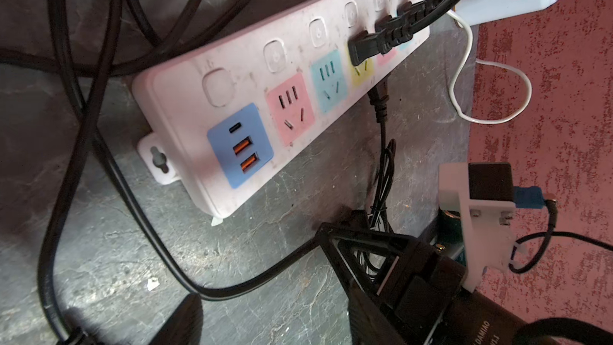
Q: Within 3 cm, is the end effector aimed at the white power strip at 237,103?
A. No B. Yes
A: A
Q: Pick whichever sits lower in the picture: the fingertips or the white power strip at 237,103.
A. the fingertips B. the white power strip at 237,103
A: A
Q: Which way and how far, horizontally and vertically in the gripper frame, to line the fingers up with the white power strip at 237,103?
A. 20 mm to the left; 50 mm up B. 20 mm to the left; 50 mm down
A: A
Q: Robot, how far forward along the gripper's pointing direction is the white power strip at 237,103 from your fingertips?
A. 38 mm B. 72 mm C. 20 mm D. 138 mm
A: B
